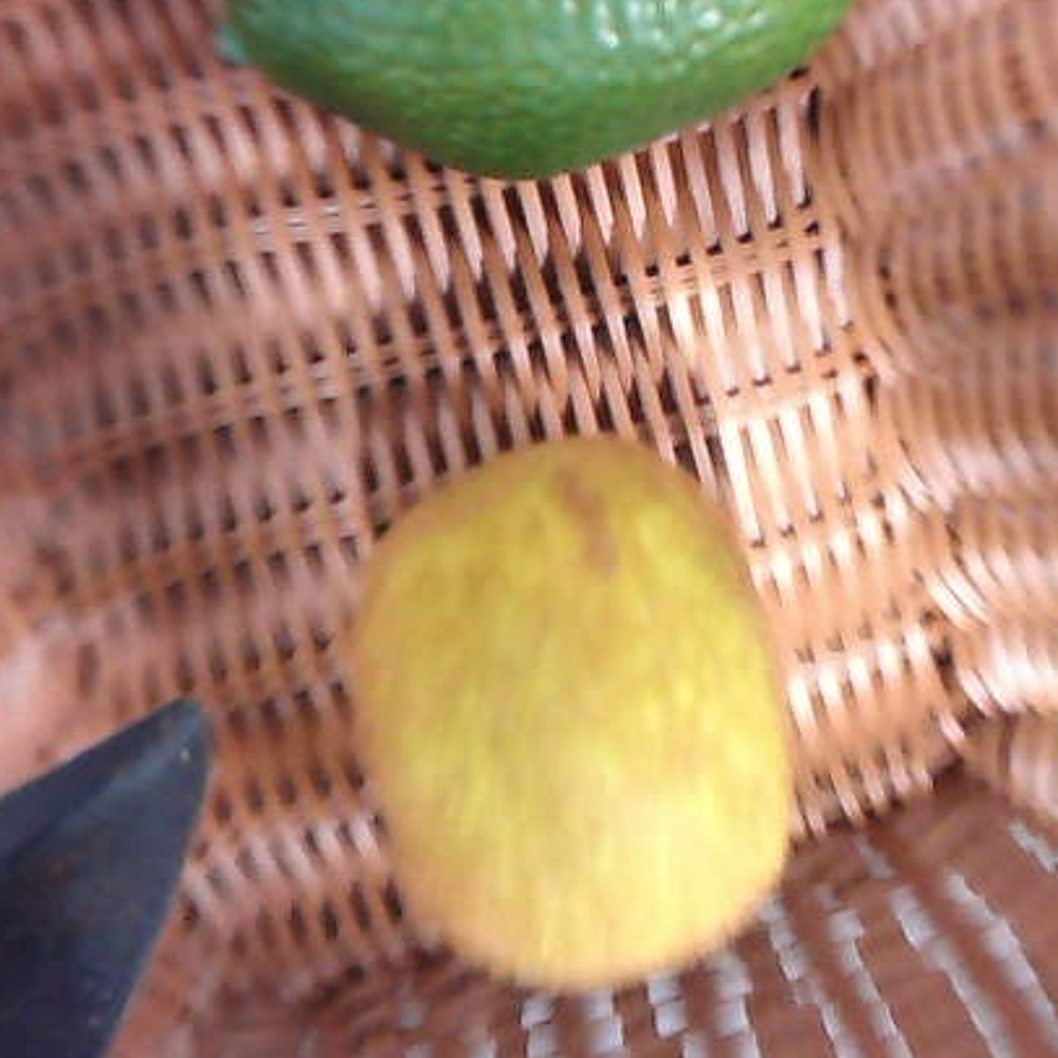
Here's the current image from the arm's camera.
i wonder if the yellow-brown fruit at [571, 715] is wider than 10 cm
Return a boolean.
False
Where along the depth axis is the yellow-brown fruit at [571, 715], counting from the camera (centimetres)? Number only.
14.3
